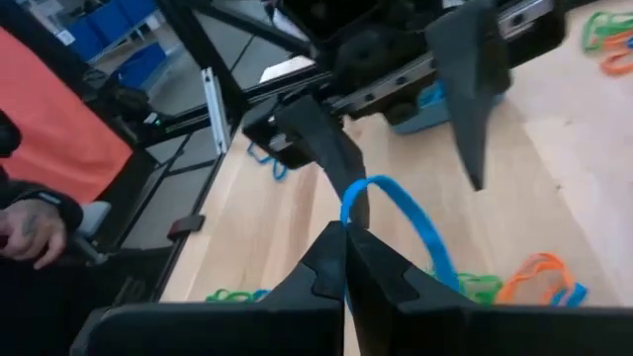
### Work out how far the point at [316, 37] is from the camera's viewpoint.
The camera is 18.0 cm from the point at [316, 37].

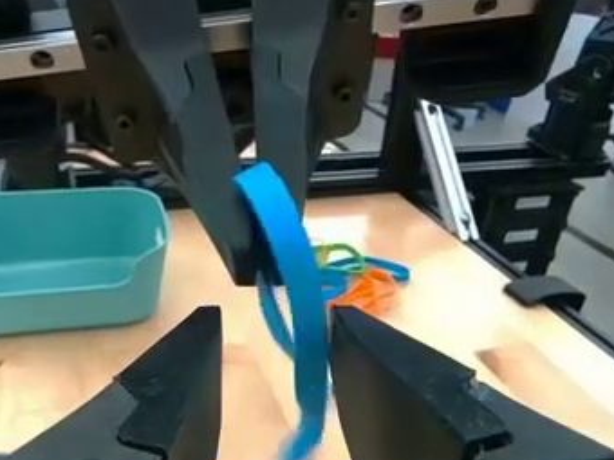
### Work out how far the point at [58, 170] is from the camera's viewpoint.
The camera is 49.3 cm from the point at [58, 170].

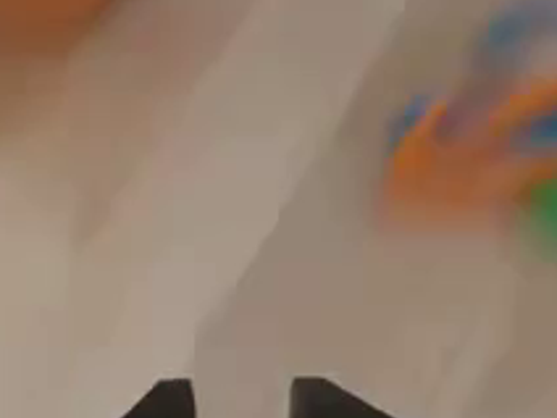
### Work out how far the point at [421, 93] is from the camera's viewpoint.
The camera is 30.3 cm from the point at [421, 93].

